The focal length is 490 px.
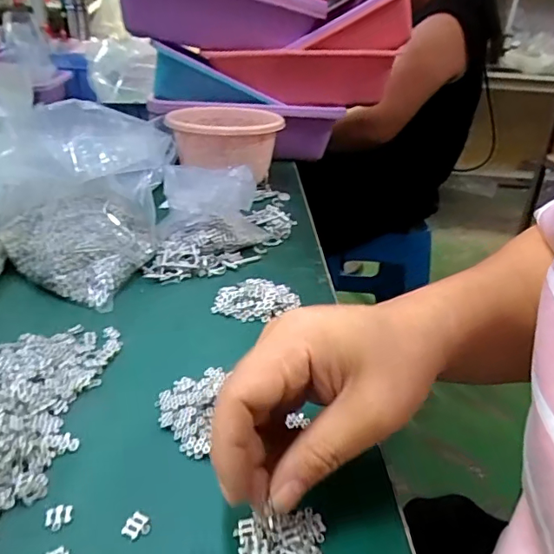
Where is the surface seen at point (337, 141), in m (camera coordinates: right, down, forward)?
(0.115, -0.259, 0.943)

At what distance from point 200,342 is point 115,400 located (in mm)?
76

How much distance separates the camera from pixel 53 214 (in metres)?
0.45

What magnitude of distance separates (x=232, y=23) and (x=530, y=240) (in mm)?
546

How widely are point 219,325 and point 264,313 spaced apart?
36mm

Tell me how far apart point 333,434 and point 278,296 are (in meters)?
0.20

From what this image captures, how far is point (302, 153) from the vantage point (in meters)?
0.78

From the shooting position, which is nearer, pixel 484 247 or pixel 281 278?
pixel 281 278

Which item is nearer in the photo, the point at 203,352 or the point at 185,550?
the point at 185,550

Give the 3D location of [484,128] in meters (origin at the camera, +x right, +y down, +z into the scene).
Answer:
(0.835, -0.600, 1.995)

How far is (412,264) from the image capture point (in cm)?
126.3

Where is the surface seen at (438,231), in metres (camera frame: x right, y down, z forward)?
(0.772, -0.217, 2.359)

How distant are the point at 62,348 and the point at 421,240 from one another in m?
1.02

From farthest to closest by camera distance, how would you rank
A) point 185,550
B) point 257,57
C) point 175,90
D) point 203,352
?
point 175,90 > point 257,57 > point 203,352 > point 185,550

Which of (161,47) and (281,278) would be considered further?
(161,47)

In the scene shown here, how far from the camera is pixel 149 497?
23.5cm

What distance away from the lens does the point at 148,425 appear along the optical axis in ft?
0.91

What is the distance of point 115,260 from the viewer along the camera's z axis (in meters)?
0.41

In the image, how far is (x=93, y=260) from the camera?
0.40 meters

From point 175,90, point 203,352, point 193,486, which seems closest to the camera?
point 193,486

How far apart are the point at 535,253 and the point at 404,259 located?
38.31 inches

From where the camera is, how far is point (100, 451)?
26.0cm

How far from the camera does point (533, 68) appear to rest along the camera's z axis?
6.752ft
